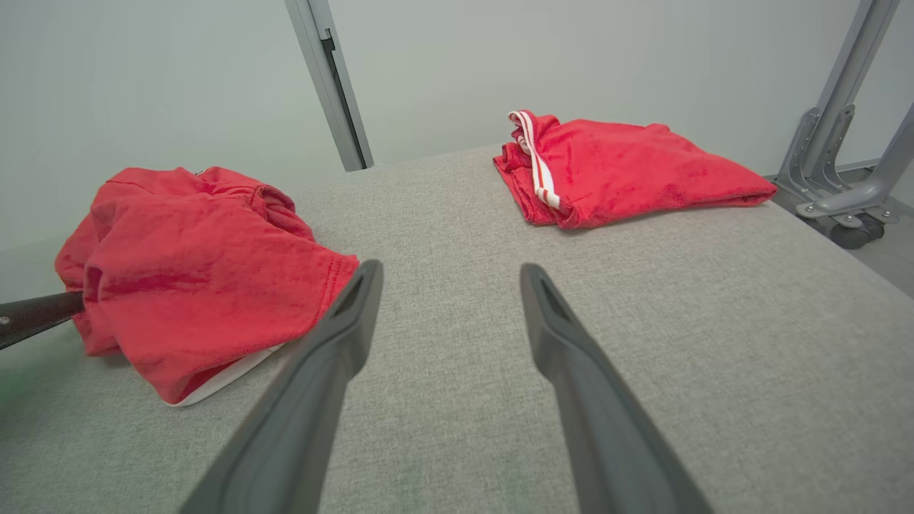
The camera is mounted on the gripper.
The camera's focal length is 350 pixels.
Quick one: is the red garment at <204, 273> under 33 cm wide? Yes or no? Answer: Yes.
